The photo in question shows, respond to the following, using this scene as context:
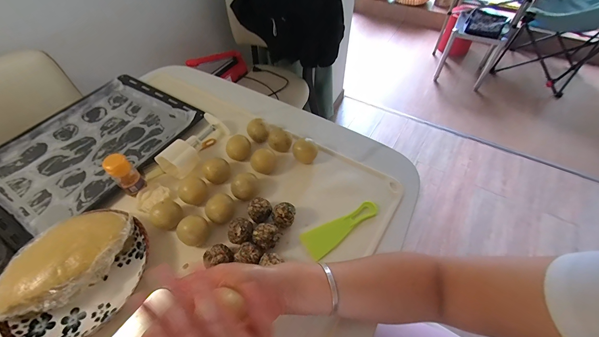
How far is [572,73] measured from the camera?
4.634ft

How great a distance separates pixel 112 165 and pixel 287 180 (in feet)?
0.948

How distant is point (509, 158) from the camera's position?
1231 millimetres

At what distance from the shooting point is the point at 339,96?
1576 mm

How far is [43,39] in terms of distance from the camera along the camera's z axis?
1152mm

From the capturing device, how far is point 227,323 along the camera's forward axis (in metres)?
0.226

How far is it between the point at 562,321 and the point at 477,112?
1.485 metres

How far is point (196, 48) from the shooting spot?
1.401 metres

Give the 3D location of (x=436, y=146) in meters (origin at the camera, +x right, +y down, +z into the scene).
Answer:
(0.658, -0.108, 1.319)

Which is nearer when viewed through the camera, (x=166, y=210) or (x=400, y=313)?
(x=400, y=313)

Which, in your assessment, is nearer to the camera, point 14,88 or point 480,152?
point 14,88

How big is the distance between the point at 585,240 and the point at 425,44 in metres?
1.301

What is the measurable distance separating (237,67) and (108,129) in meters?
0.725

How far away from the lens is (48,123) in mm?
588

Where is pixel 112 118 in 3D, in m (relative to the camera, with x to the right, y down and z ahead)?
(-0.428, -0.114, 0.608)

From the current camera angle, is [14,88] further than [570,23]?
No

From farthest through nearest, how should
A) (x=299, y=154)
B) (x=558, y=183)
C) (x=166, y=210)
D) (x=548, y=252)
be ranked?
1. (x=558, y=183)
2. (x=548, y=252)
3. (x=299, y=154)
4. (x=166, y=210)

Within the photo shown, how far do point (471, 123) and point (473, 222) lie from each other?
632 mm

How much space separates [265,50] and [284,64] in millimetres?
103

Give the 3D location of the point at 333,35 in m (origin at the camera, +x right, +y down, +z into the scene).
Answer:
(0.127, -0.503, 1.028)

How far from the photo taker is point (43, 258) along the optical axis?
357 mm

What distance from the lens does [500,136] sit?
4.960 ft

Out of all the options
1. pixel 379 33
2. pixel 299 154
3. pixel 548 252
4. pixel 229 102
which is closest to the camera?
pixel 299 154
